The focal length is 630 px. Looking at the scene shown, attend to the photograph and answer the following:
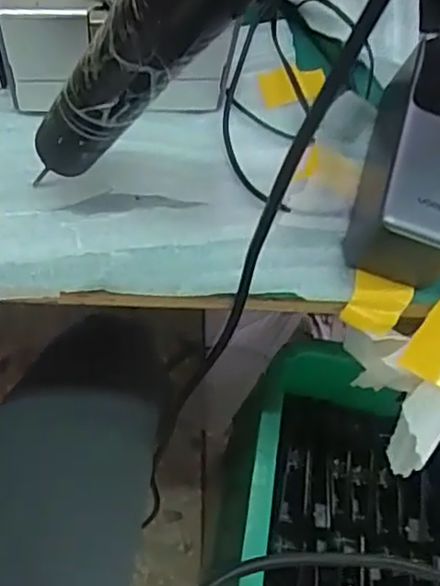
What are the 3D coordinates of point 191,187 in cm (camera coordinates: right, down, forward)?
(-1.8, -6.1, 37.1)

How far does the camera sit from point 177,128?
38.6 cm

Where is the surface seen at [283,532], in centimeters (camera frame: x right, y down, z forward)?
(6.4, 25.1, 66.5)

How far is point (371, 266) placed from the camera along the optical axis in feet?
1.20

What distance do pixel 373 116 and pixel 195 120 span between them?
10.6 centimetres

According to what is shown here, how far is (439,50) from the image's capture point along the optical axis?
383 millimetres

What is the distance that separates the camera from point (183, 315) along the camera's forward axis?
1.07 metres

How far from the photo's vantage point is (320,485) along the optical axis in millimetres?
712

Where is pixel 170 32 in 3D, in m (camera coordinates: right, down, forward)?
(-0.019, -0.095, 0.237)

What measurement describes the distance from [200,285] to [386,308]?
4.14 inches

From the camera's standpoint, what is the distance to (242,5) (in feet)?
0.75

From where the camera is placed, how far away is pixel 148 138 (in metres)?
0.38

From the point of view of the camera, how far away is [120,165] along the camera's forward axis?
36.2 centimetres

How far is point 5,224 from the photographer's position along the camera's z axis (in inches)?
13.93

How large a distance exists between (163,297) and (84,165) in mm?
86

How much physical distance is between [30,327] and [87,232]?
74.8 cm

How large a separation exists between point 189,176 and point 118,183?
4.4cm
